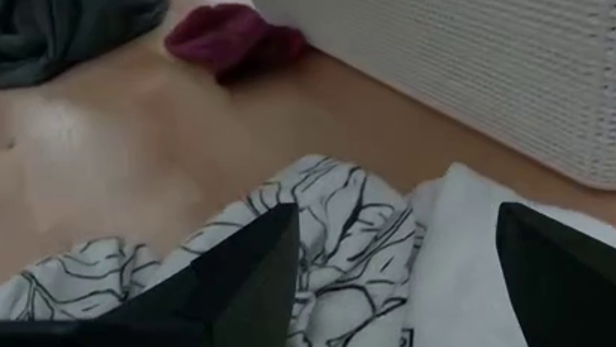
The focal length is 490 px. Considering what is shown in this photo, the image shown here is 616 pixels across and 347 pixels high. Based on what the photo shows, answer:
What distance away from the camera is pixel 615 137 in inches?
6.70

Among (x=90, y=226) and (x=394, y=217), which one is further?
(x=90, y=226)

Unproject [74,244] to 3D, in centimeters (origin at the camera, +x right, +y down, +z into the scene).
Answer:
(-12.8, 3.8, 28.6)

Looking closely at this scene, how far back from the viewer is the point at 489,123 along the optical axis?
23.2cm

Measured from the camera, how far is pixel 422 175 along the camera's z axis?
0.779 ft

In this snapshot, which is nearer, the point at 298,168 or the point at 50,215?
the point at 298,168

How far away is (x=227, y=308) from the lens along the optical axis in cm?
6.6

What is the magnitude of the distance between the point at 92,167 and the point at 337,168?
21.0cm

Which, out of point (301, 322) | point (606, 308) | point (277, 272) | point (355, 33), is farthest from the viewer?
point (355, 33)

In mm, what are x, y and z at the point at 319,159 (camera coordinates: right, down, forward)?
(6, -6, 218)

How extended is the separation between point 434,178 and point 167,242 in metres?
0.140

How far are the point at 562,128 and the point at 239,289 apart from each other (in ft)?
0.553

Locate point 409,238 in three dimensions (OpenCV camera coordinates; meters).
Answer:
(0.036, 0.022, 0.171)

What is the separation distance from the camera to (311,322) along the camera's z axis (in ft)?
0.509

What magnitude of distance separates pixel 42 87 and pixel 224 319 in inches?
18.69

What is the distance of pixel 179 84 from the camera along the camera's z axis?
1.273ft

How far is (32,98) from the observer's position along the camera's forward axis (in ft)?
1.497

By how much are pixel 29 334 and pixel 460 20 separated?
7.76 inches

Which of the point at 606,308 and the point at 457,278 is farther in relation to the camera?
the point at 457,278

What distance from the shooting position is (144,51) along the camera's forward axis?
1.503 ft

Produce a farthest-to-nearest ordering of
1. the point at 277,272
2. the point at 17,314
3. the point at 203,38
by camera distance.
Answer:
1. the point at 203,38
2. the point at 17,314
3. the point at 277,272

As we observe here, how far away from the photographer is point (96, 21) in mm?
461

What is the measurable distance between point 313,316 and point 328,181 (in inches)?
2.14
